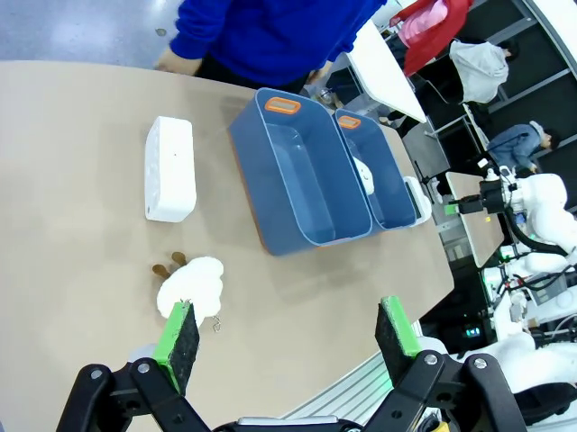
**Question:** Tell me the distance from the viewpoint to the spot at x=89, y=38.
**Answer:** 133.4 cm

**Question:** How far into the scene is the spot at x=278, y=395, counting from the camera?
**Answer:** 44.2 cm

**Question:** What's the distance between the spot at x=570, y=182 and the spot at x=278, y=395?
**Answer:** 428.6 cm

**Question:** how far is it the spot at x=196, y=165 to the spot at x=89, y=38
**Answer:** 154.0 cm

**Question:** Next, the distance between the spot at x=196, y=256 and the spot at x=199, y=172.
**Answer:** 13.7 cm

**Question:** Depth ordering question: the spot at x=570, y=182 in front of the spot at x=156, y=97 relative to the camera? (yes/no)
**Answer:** no

